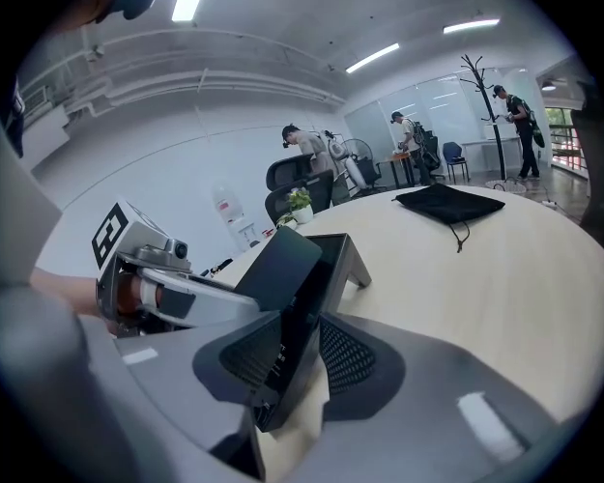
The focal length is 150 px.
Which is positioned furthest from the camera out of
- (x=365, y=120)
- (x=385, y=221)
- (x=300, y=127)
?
(x=365, y=120)

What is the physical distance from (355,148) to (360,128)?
0.595 metres

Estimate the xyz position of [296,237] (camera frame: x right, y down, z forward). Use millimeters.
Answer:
(-5, -4, 126)

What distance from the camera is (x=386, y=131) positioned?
301.3 centimetres

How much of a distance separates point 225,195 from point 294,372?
1.873 metres

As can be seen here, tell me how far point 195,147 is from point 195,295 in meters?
2.360

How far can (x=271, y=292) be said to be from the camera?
4.45 inches

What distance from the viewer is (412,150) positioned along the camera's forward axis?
2225 mm

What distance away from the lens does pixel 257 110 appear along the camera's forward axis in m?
2.039

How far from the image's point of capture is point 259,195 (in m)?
2.154

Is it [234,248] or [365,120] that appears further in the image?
[365,120]

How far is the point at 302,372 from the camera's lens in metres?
0.091

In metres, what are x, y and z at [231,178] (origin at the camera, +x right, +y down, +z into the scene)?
(-1.003, -0.899, 1.866)

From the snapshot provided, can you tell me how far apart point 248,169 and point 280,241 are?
2.331m

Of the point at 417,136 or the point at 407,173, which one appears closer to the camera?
the point at 417,136

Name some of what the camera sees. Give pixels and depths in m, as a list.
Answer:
- slab [286, 266]: 0.118 m

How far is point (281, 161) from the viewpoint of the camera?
658 mm

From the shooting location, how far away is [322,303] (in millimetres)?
109
